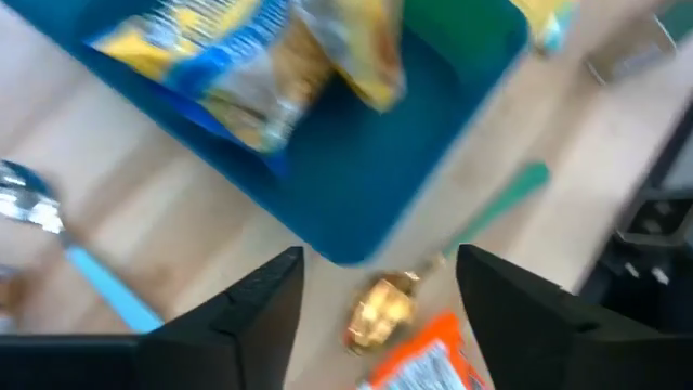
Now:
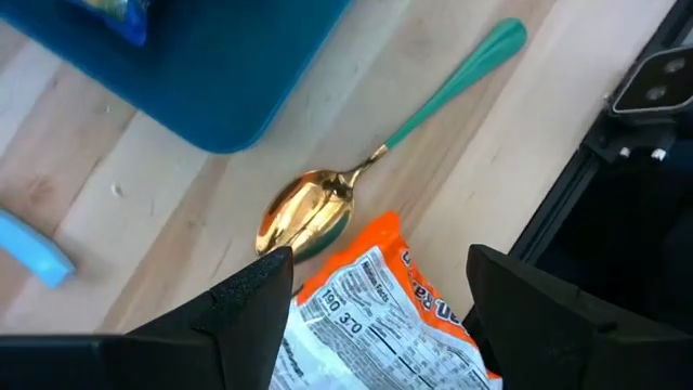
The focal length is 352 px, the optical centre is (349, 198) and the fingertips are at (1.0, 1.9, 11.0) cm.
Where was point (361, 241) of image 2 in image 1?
[426, 333]
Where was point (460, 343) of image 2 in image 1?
out of view
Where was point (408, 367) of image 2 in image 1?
out of view
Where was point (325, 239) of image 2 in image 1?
[396, 329]
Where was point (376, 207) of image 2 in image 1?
[436, 303]
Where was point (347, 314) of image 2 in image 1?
out of view
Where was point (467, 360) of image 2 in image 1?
out of view
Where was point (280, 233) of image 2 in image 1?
[367, 322]
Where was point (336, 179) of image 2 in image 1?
[405, 279]
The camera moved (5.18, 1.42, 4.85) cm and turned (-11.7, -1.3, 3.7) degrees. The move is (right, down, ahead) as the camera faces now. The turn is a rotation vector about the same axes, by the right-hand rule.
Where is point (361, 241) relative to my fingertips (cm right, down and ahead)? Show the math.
Match in image 1: (426, 333)
Lens distortion: small
With the camera's turn undone = (426, 333) rotated by (11.7, 1.3, -3.7) degrees = (436, 251)
Parallax in x = 436 - 361 = 75 px
Pixels from centre = 436 - 349 = 87 px
Depth = (focal length * move right - pixels from centre * move ahead) / parallax = (352 * 5.18 - 87 * 4.85) / 75 = (1823.36 - 421.95) / 75 = 1401.41 / 75 = 18.7 cm
Right of the camera = (x - centre x) * depth / focal length = (361 - 349) * 18.7 / 352 = 0.6 cm
Down from the camera = (y - centre y) * depth / focal length = (241 - 198) * 18.7 / 352 = 2.3 cm
Offset = (right, down, depth) - fingertips = (0.6, 2.3, 18.7) - (1.0, 1.9, 11.0) = (-0.4, 0.4, 7.7) cm
Is that point where the fingertips would close? no
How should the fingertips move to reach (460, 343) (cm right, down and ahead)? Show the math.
Match in image 1: out of view, so can't triangulate
Depth ≈ 17.6 cm
Right of the camera = (x - centre x) * depth / focal length = (460 - 349) * 17.6 / 352 = 5.6 cm
Down from the camera = (y - centre y) * depth / focal length = (343 - 198) * 17.6 / 352 = 7.2 cm
Offset = (right, down, depth) - fingertips = (5.6, 7.2, 17.6) - (1.0, 1.9, 11.0) = (4.6, 5.3, 6.6) cm
Is that point where the fingertips would close? no
